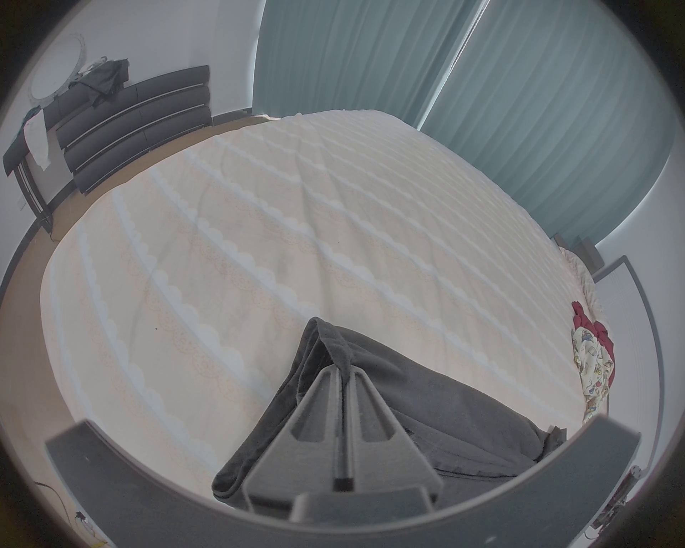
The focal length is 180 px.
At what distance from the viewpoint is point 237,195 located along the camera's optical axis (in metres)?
0.227

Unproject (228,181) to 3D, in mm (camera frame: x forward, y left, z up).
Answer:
(237, 172, 140)

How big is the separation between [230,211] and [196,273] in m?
0.096

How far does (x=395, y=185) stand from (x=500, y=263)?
11.54 inches

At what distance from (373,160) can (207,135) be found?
1.638 metres

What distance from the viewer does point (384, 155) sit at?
43.9 cm

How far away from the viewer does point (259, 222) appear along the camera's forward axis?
0.214 meters

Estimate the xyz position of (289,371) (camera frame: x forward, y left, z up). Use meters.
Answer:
(0.143, 0.044, -0.082)

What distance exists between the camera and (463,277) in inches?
10.60

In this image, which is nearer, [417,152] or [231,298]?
[231,298]

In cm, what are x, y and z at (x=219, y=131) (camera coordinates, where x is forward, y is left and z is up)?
(116.4, 104.7, 122.1)

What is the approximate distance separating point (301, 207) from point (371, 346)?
196mm

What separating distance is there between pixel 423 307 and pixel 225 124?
214.3 centimetres

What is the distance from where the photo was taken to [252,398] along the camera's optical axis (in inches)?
4.84

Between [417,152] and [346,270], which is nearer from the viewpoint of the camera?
[346,270]

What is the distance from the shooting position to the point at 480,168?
1.015 metres

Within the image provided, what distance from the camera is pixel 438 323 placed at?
209 mm

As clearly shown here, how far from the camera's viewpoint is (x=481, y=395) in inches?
6.27

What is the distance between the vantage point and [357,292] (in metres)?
0.201

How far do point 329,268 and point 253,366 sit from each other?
124mm

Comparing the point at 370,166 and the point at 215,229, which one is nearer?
the point at 215,229

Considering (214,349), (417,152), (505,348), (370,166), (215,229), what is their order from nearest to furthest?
(214,349) < (215,229) < (505,348) < (370,166) < (417,152)

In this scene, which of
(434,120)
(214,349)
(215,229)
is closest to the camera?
(214,349)
